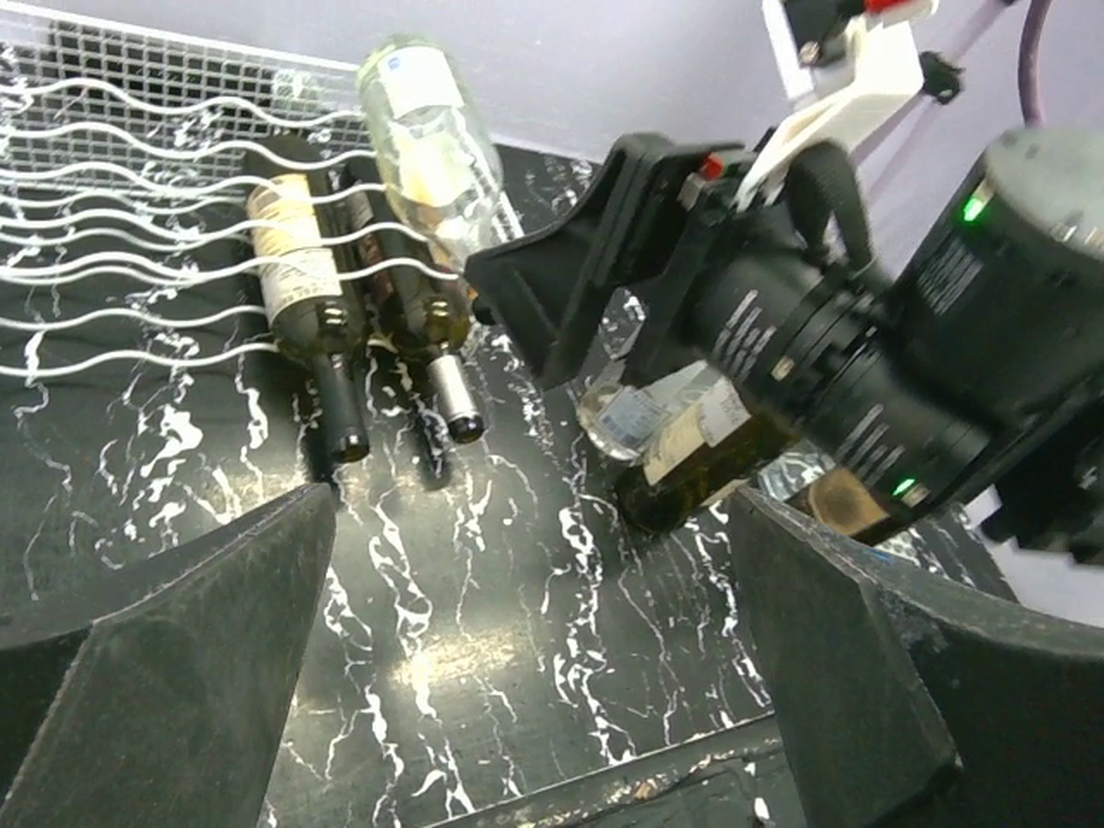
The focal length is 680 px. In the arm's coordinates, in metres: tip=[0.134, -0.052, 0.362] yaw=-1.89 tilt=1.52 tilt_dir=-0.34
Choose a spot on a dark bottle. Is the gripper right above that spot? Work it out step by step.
Dark bottle: at (423, 311)
Going straight down, the gripper lands at: (288, 763)
Offset right in the picture ≈ 0.025 m
Offset up in the picture ≈ 0.325 m
Picture right, in the arm's axes = (cos(yaw), sin(yaw)) = (cos(-1.89), sin(-1.89)) = (-0.314, -0.949)
Picture up, in the arm's axes = (-sin(yaw), cos(yaw)) = (0.949, -0.314)
Move = offset right × picture right + offset up × picture up = 0.025 × (-0.314, -0.949) + 0.325 × (0.949, -0.314) = (0.301, -0.126) m
Goal = tip + move = (0.134, -0.052) + (0.301, -0.126) = (0.435, -0.178) m
Distance to move = √(0.301² + (-0.126)²) = 0.326 m
Lined up (within 0.02 m)? 0.326 ≥ 0.02, so no
